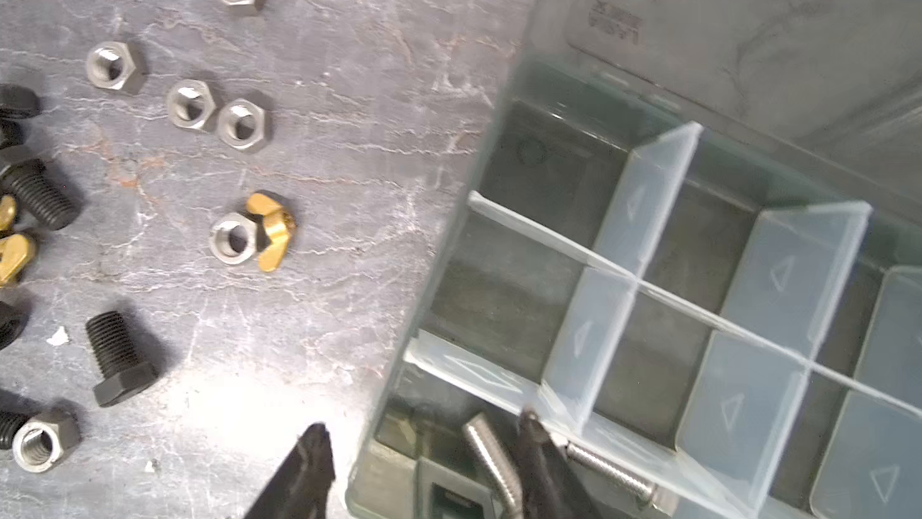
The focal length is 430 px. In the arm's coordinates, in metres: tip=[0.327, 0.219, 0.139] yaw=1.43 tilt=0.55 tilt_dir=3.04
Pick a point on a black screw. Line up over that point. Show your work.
Black screw: at (130, 373)
Going straight down, the gripper lands at: (430, 365)
Error right in the image ≈ -0.145 m
Error up in the image ≈ -0.015 m
Image right, in the arm's axes = (cos(yaw), sin(yaw)) = (cos(1.43), sin(1.43)) = (0.140, 0.990)
Image up, in the arm's axes = (-sin(yaw), cos(yaw)) = (-0.990, 0.140)
Move = error right × image right + error up × image up = -0.145 × (0.140, 0.990) + (-0.015) × (-0.990, 0.140) = (-0.005, -0.146) m
New position = tip + move = (0.327, 0.219) + (-0.005, -0.146) = (0.322, 0.073) m
Distance to move = √((-0.005)² + (-0.146)²) = 0.146 m
Lined up before the move (within 0.02 m)? 0.146 ≥ 0.02, so no
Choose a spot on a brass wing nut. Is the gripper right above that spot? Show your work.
Brass wing nut: at (276, 218)
Going straight down, the gripper lands at: (430, 365)
Error right in the image ≈ -0.077 m
Error up in the image ≈ 0.057 m
Image right, in the arm's axes = (cos(yaw), sin(yaw)) = (cos(1.43), sin(1.43)) = (0.140, 0.990)
Image up, in the arm's axes = (-sin(yaw), cos(yaw)) = (-0.990, 0.140)
Move = error right × image right + error up × image up = -0.077 × (0.140, 0.990) + 0.057 × (-0.990, 0.140) = (-0.067, -0.068) m
New position = tip + move = (0.327, 0.219) + (-0.067, -0.068) = (0.260, 0.151) m
Distance to move = √((-0.067)² + (-0.068)²) = 0.095 m
Lined up (within 0.02 m)? 0.095 ≥ 0.02, so no
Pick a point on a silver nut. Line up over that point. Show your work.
Silver nut: at (46, 439)
Going straight down, the gripper lands at: (430, 365)
Error right in the image ≈ -0.201 m
Error up in the image ≈ -0.052 m
Image right, in the arm's axes = (cos(yaw), sin(yaw)) = (cos(1.43), sin(1.43)) = (0.140, 0.990)
Image up, in the arm's axes = (-sin(yaw), cos(yaw)) = (-0.990, 0.140)
Move = error right × image right + error up × image up = -0.201 × (0.140, 0.990) + (-0.052) × (-0.990, 0.140) = (0.023, -0.206) m
New position = tip + move = (0.327, 0.219) + (0.023, -0.206) = (0.350, 0.013) m
Distance to move = √(0.023² + (-0.206)²) = 0.207 m
Lined up before the move (within 0.02 m)? 0.207 ≥ 0.02, so no
